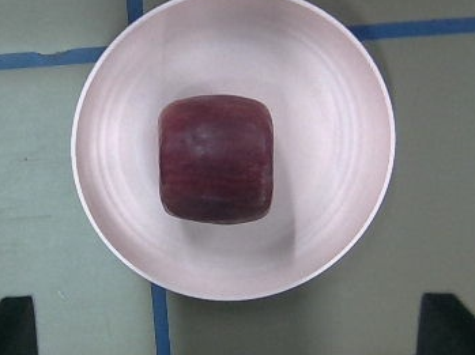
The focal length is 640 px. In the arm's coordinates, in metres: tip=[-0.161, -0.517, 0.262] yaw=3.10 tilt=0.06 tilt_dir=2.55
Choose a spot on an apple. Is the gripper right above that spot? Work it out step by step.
Apple: at (215, 136)
Where the gripper would land: (192, 151)
Offset right in the picture ≈ 0.012 m
Offset up in the picture ≈ 0.007 m
Picture right, in the arm's axes = (cos(yaw), sin(yaw)) = (cos(3.10), sin(3.10)) = (-0.999, 0.042)
Picture up, in the arm's axes = (-sin(yaw), cos(yaw)) = (-0.042, -0.999)
Move = offset right × picture right + offset up × picture up = 0.012 × (-0.999, 0.042) + 0.007 × (-0.042, -0.999) = (-0.012, -0.006) m
New position = tip + move = (-0.161, -0.517) + (-0.012, -0.006) = (-0.173, -0.523) m
Length of the move = √((-0.012)² + (-0.006)²) = 0.013 m
Lined up (within 0.02 m)? 0.013 < 0.02, so yes
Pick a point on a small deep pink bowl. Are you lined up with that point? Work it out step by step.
Small deep pink bowl: at (257, 44)
Where the gripper would land: (192, 151)
Offset right in the picture ≈ 0.043 m
Offset up in the picture ≈ 0.051 m
Picture right, in the arm's axes = (cos(yaw), sin(yaw)) = (cos(3.10), sin(3.10)) = (-0.999, 0.042)
Picture up, in the arm's axes = (-sin(yaw), cos(yaw)) = (-0.042, -0.999)
Move = offset right × picture right + offset up × picture up = 0.043 × (-0.999, 0.042) + 0.051 × (-0.042, -0.999) = (-0.045, -0.049) m
New position = tip + move = (-0.161, -0.517) + (-0.045, -0.049) = (-0.206, -0.566) m
Length of the move = √((-0.045)² + (-0.049)²) = 0.067 m
Lined up (within 0.02 m)? 0.067 ≥ 0.02, so no
